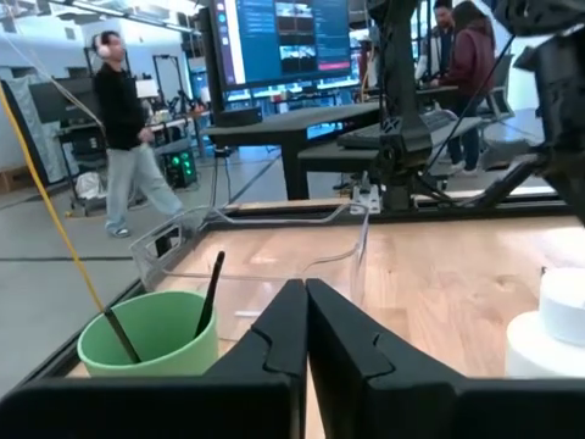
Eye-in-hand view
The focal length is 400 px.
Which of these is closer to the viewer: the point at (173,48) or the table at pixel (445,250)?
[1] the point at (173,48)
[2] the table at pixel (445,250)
[2]
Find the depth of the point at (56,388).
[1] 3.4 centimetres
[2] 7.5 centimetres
[1]
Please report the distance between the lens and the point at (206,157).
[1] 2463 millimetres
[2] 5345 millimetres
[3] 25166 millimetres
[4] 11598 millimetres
[2]
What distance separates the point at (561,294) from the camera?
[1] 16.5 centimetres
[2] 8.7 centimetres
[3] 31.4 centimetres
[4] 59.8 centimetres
[1]
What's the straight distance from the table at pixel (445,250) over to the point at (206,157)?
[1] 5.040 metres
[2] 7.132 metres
[1]
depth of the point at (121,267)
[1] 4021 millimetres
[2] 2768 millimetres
[2]
